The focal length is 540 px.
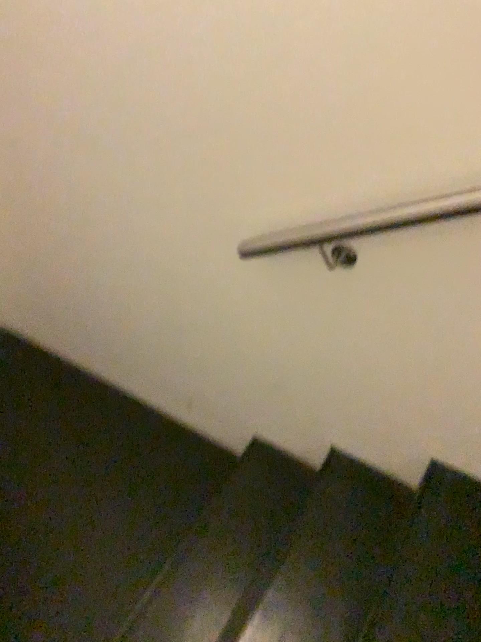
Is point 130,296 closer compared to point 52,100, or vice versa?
point 52,100

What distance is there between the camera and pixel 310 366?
143cm

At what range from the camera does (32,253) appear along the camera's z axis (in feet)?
6.06

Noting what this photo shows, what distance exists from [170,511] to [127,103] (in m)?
1.34

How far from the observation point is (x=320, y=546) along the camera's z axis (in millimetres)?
1459

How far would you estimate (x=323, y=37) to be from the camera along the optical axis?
951mm

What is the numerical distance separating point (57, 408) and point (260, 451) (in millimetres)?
904

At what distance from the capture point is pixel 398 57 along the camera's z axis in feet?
2.92

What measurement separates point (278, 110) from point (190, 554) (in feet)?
4.19

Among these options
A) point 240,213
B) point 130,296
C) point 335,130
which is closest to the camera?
point 335,130

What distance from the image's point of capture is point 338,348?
1.34 m

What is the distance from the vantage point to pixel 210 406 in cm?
182

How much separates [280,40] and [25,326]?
5.52ft

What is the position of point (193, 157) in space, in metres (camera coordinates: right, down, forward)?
(-0.11, -0.35, 1.22)

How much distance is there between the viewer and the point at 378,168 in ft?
3.28

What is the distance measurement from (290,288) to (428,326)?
1.08ft

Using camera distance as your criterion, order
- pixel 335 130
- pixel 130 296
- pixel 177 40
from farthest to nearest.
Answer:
pixel 130 296 → pixel 177 40 → pixel 335 130

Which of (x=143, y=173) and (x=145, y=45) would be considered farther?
(x=143, y=173)

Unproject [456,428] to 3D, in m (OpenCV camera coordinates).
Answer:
(0.51, 0.27, 1.29)

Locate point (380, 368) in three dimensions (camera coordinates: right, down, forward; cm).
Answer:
(34, 13, 130)

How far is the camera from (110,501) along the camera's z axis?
75.0 inches

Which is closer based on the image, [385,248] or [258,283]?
[385,248]

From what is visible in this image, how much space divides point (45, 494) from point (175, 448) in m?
0.48
